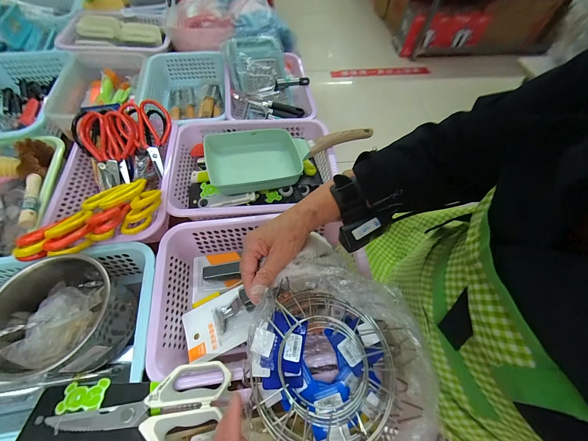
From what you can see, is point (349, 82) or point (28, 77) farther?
point (349, 82)

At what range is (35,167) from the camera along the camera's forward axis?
20.45 inches

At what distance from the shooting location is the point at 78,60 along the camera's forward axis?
29.25 inches

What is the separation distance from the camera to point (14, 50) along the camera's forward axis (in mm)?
721

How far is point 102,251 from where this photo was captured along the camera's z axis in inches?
17.09

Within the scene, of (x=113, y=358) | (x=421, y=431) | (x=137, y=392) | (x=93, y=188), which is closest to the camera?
(x=421, y=431)

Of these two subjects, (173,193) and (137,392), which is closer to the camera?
(137,392)

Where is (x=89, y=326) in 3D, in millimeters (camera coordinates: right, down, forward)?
(-304, 158, 389)

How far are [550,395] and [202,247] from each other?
47.9 centimetres

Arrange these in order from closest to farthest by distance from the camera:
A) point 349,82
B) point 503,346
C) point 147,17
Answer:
point 503,346 → point 147,17 → point 349,82

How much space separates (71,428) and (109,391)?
46mm

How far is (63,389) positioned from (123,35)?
926 mm

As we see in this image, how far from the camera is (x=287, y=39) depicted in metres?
0.828

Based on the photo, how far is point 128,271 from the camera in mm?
474

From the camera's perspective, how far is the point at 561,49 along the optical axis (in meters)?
1.024

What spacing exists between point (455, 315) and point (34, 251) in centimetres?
57.2

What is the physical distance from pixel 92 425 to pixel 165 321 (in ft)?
0.434

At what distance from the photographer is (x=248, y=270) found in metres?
0.321

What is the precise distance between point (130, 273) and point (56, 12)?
1.023 metres

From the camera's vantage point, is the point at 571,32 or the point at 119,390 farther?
the point at 571,32

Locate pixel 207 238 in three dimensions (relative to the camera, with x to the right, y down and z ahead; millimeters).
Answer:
(-161, 34, 483)

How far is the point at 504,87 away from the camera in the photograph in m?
2.047

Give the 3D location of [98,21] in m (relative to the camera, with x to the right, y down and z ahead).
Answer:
(-0.590, -0.604, 0.791)
